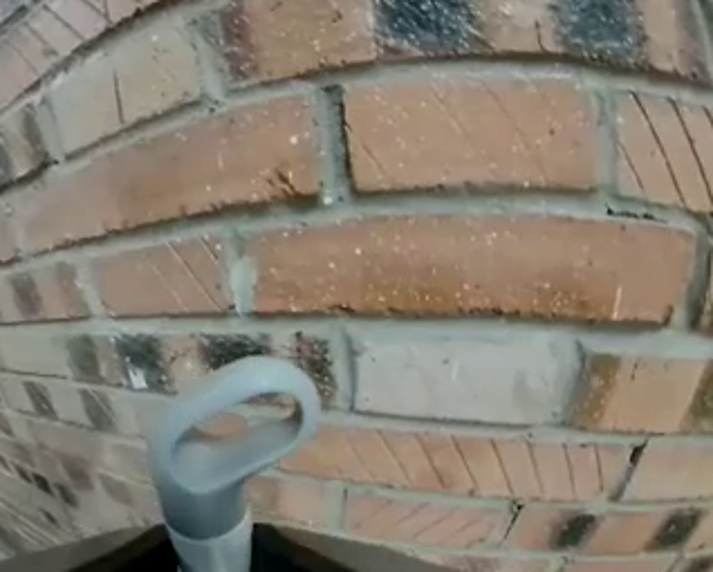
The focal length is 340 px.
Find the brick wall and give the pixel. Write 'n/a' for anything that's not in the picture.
(519, 243)
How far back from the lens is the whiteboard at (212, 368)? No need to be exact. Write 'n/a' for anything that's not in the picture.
n/a
